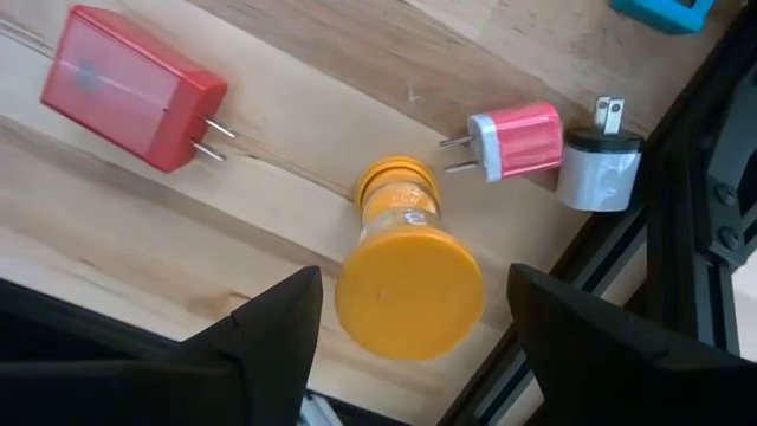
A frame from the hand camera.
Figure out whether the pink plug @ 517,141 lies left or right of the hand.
Right.
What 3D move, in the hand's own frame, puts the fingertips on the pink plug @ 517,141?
Right by 4.6 cm, then up by 2.7 cm, then forward by 6.9 cm.
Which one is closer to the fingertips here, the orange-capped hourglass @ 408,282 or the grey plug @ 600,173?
The orange-capped hourglass.
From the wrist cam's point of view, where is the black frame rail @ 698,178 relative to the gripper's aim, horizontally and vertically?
Right by 12.1 cm, then up by 1.3 cm.
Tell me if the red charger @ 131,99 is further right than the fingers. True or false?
False.
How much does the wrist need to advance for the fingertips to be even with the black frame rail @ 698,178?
5.9 cm.
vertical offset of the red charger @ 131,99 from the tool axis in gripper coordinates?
Up by 4.4 cm.
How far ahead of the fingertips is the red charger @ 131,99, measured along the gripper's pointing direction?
6.6 cm.
